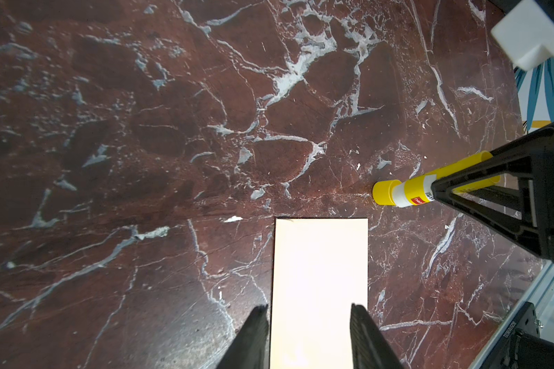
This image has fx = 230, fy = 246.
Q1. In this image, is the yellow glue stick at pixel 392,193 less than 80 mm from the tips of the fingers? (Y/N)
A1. N.

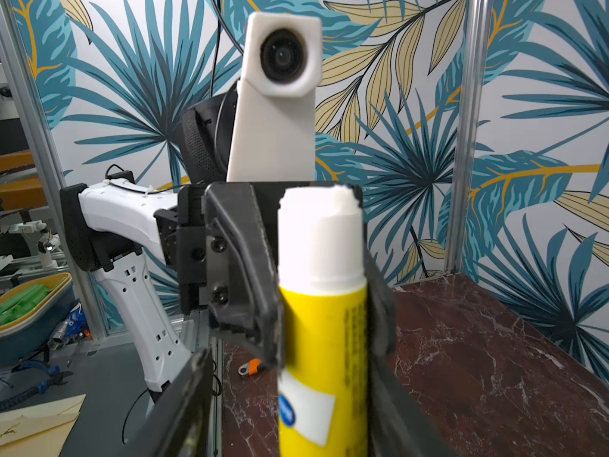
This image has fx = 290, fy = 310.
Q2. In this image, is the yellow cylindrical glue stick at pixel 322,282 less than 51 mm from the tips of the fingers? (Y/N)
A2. Y.

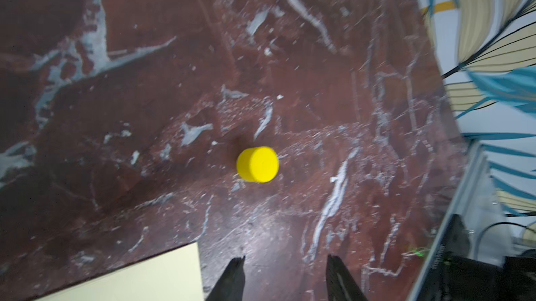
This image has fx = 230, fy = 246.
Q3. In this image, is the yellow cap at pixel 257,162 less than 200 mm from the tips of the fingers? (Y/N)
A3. Y.

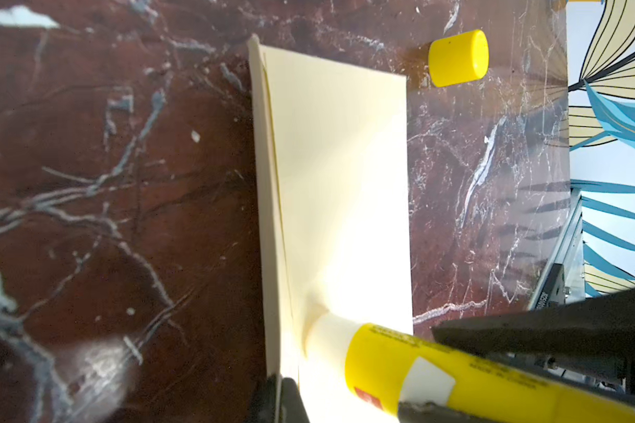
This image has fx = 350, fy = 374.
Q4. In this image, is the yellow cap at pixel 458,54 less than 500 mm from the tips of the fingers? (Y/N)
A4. Y.

